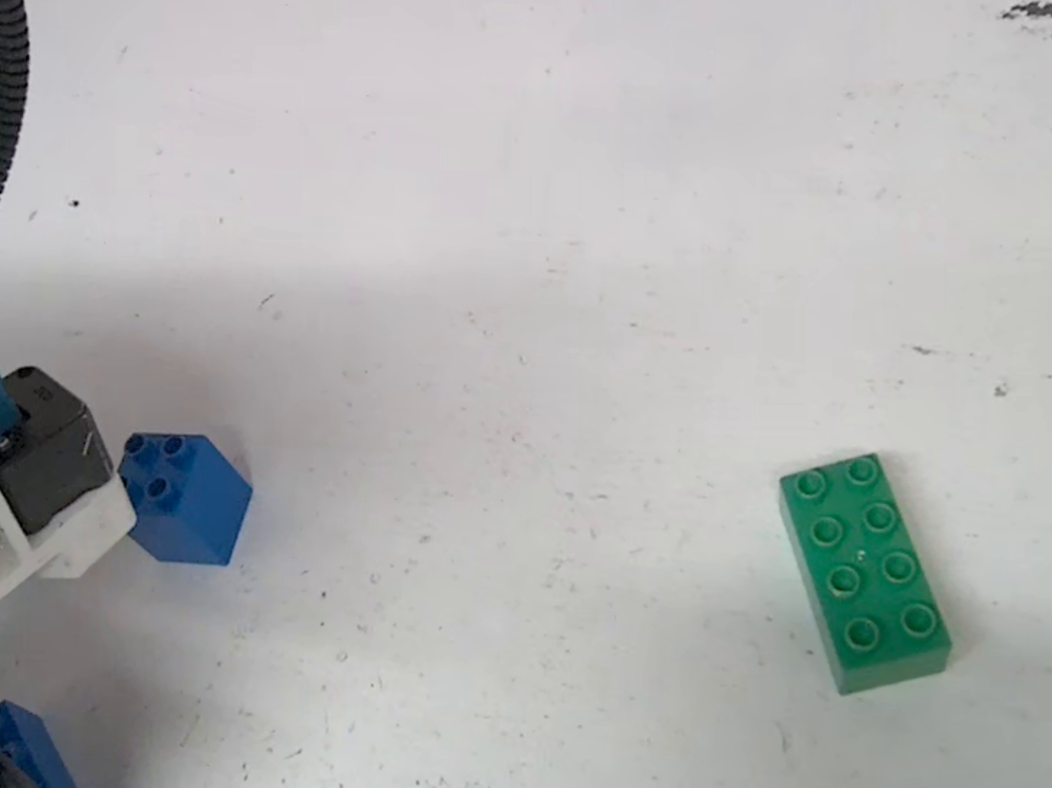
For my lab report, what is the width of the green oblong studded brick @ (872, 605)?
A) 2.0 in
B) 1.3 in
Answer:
B
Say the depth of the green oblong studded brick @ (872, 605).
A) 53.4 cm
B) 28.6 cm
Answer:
B
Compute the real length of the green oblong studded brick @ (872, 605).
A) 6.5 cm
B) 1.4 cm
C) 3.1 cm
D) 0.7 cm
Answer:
A
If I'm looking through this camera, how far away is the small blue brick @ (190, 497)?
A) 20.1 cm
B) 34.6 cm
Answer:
B
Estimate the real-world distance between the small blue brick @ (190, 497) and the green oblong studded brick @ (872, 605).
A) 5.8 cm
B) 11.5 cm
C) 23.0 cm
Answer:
C
